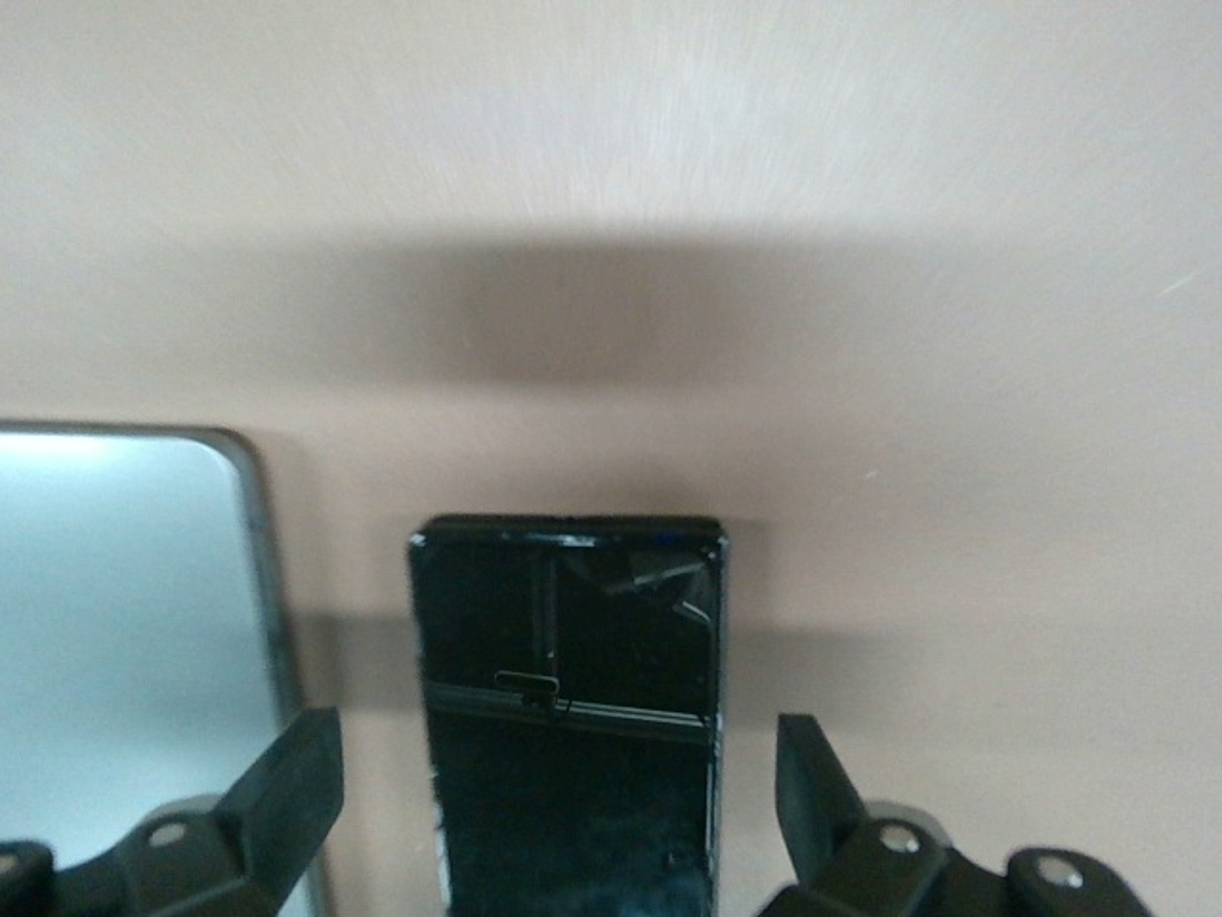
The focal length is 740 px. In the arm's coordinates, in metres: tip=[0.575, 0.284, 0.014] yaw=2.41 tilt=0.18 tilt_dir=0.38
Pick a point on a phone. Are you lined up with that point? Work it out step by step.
Phone: pixel (571, 715)
Going straight down, the gripper lands at: (571, 711)
Gap right in the picture ≈ 0.000 m
Gap up in the picture ≈ -0.001 m
Picture right, in the arm's axes = (cos(yaw), sin(yaw)) = (cos(2.41), sin(2.41)) = (-0.744, 0.668)
Picture up, in the arm's axes = (-sin(yaw), cos(yaw)) = (-0.668, -0.744)
Move = gap right × picture right + gap up × picture up = 0.000 × (-0.744, 0.668) + (-0.001) × (-0.668, -0.744) = (0.001, 0.001) m
Goal = tip + move = (0.575, 0.284) + (0.001, 0.001) = (0.576, 0.285) m
Length of the move = √(0.001² + 0.001²) = 0.001 m
Lined up (within 0.02 m)? 0.001 < 0.02, so yes
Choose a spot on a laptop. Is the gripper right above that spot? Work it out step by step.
Laptop: pixel (125, 631)
Going straight down, the gripper lands at: (571, 711)
Gap right in the picture ≈ -0.107 m
Gap up in the picture ≈ 0.017 m
Picture right, in the arm's axes = (cos(yaw), sin(yaw)) = (cos(2.41), sin(2.41)) = (-0.744, 0.668)
Picture up, in the arm's axes = (-sin(yaw), cos(yaw)) = (-0.668, -0.744)
Move = gap right × picture right + gap up × picture up = -0.107 × (-0.744, 0.668) + 0.017 × (-0.668, -0.744) = (0.068, -0.084) m
Goal = tip + move = (0.575, 0.284) + (0.068, -0.084) = (0.643, 0.200) m
Length of the move = √(0.068² + (-0.084)²) = 0.108 m
Lined up (within 0.02 m)? 0.108 ≥ 0.02, so no
